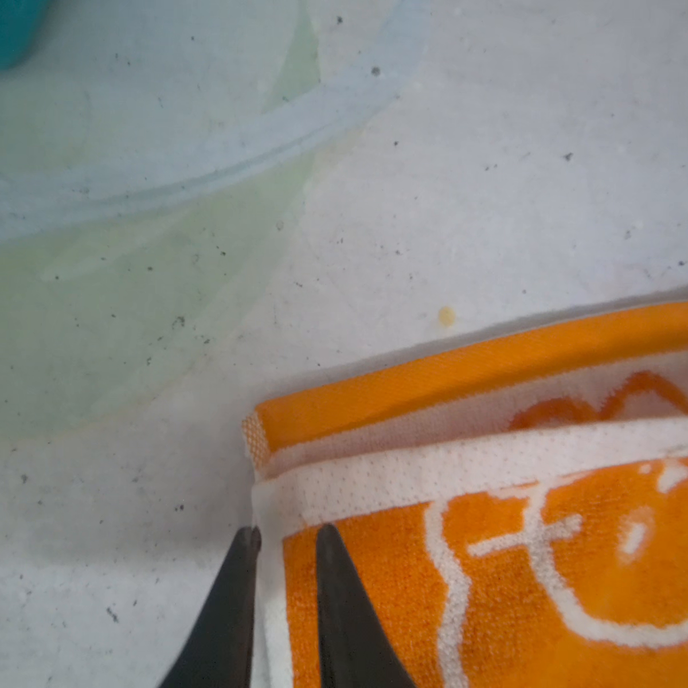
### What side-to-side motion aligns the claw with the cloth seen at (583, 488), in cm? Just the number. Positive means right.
+9.4

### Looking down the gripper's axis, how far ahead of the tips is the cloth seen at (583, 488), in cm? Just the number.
2.6

